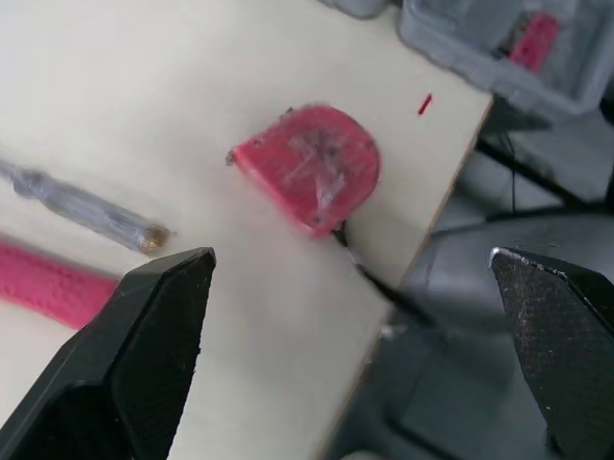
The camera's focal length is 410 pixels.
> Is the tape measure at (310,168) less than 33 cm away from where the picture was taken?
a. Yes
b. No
a.
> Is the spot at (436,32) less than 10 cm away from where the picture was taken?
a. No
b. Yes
a.
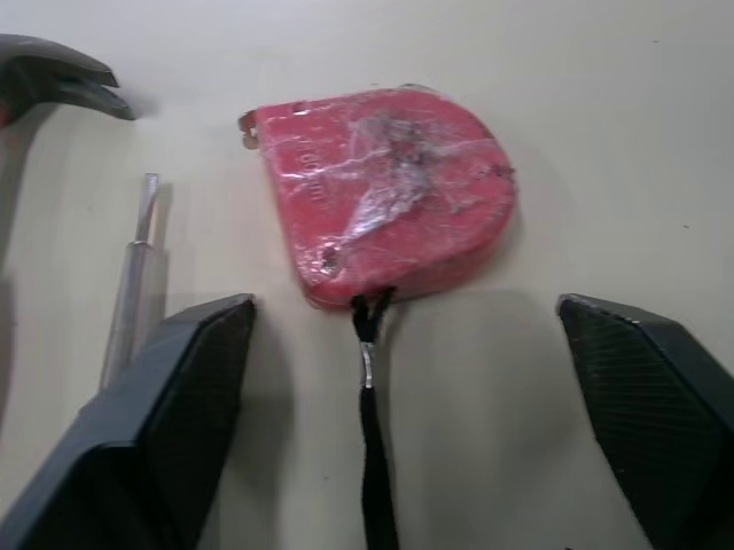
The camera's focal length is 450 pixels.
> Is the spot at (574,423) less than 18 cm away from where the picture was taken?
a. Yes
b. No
a.
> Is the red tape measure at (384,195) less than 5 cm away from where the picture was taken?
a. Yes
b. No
b.
